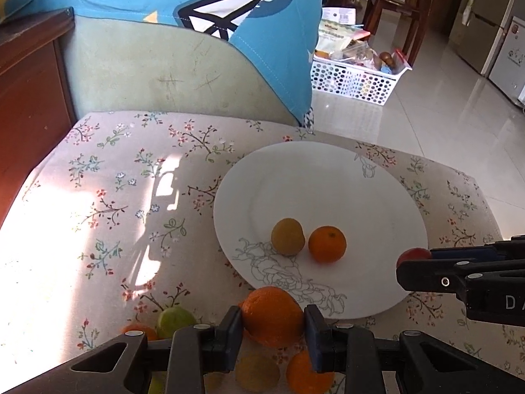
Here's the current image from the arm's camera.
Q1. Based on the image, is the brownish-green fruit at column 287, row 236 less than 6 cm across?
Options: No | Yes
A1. Yes

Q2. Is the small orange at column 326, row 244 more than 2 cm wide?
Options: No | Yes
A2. Yes

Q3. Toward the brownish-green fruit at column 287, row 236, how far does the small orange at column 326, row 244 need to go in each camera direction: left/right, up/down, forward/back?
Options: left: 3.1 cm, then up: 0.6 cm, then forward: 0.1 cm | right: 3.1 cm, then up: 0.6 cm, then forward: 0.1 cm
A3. left: 3.1 cm, then up: 0.6 cm, then forward: 0.1 cm

